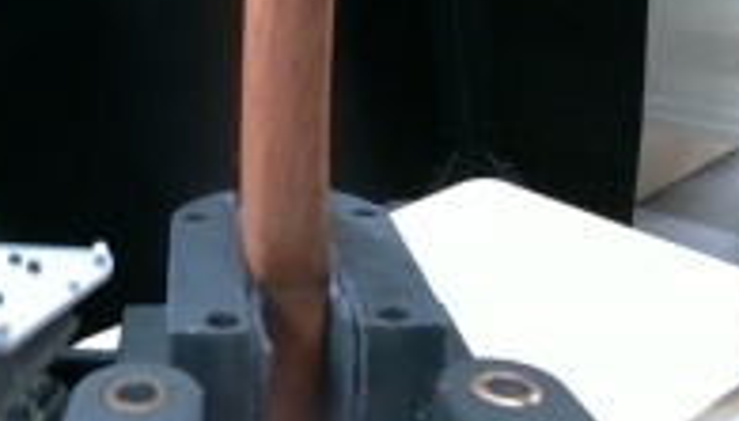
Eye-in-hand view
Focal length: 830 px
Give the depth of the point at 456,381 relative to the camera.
7.4 centimeters

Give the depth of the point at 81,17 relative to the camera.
129.0 centimeters

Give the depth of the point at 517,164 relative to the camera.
166.7 centimeters

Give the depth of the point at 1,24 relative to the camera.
120.7 centimeters

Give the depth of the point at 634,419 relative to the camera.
46.2 centimeters

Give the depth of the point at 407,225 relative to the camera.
70.2 centimeters

